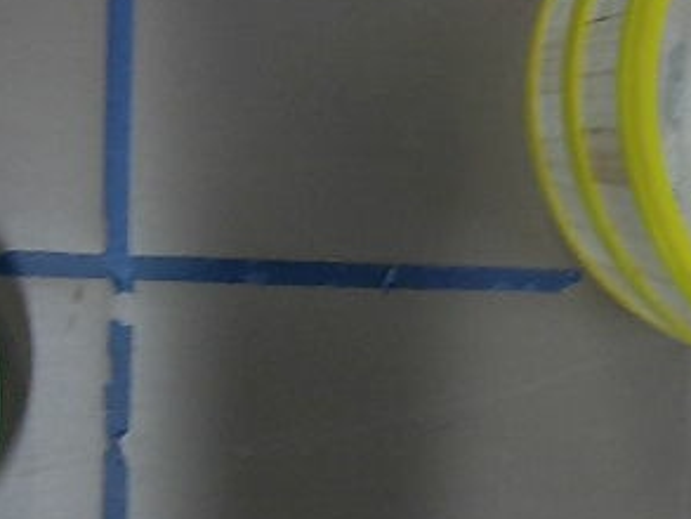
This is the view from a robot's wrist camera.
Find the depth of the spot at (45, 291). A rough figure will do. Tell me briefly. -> About 43 centimetres from the camera.
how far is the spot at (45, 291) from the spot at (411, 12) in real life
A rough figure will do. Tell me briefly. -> 18 centimetres or so.
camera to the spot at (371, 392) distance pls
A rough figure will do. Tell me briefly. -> 45 centimetres from the camera.
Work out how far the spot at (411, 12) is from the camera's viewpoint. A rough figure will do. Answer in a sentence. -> I'd estimate 43 centimetres.
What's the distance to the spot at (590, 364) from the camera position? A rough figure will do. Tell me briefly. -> 45 centimetres, roughly.
